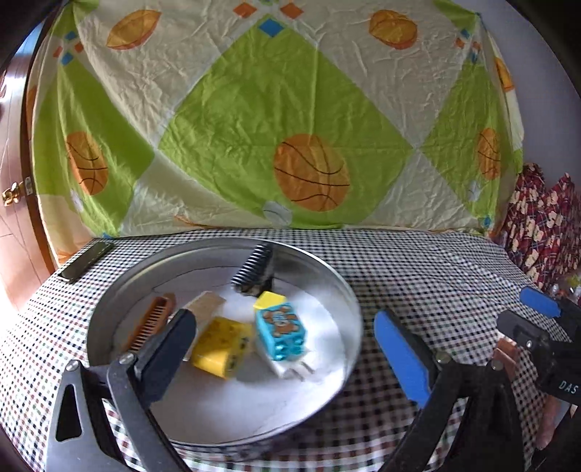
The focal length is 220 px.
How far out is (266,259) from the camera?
28.5 cm

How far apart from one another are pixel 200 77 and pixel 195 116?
0.080 metres

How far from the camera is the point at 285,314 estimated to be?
0.625 ft

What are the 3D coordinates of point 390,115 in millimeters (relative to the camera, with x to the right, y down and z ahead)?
(221, -276, 362)

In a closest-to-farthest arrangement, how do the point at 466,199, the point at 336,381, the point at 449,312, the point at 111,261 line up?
the point at 336,381, the point at 449,312, the point at 111,261, the point at 466,199

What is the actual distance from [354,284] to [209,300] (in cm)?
21.8

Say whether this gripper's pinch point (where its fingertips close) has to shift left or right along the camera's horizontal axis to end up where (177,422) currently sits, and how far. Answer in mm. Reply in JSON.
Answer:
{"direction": "left", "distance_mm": 91}

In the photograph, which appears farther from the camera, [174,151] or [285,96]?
[174,151]

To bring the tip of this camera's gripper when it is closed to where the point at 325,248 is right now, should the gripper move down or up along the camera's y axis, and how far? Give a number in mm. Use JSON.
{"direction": "up", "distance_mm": 35}

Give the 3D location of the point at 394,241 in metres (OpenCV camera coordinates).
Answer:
(0.251, -0.014, 0.463)

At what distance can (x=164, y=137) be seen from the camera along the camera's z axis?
352 millimetres

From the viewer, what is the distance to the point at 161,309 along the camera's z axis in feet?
0.672

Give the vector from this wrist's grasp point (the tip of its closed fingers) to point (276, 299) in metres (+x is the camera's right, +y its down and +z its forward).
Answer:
(-0.008, 0.022, 0.113)

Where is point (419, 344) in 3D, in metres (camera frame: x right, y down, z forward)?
(0.057, 0.040, 0.074)

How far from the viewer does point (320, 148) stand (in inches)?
15.44

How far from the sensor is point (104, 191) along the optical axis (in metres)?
0.373

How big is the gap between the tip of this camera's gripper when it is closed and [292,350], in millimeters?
72

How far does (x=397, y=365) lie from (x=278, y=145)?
1.294 feet

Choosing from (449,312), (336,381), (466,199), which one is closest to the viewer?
(336,381)

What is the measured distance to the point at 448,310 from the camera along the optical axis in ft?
0.858

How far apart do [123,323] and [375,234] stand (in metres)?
0.517

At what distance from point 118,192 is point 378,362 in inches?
22.37

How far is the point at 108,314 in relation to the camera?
0.187 metres

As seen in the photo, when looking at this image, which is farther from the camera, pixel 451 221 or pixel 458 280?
pixel 451 221

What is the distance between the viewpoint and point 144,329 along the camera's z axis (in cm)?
17.8

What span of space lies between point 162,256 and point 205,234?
0.661 ft
